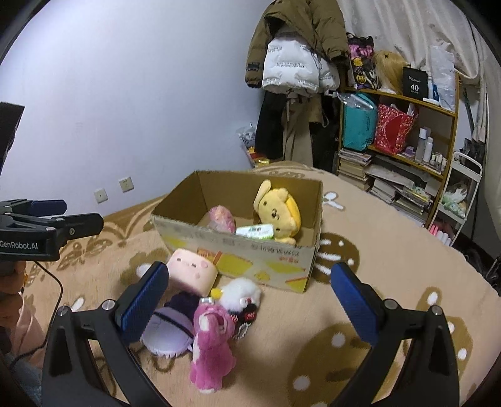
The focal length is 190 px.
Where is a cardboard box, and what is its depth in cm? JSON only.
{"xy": [221, 190], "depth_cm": 38.3}
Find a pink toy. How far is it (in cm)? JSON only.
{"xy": [192, 273], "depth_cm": 25.7}
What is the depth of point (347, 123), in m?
0.913
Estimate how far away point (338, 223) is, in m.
0.381
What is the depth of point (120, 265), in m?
0.316
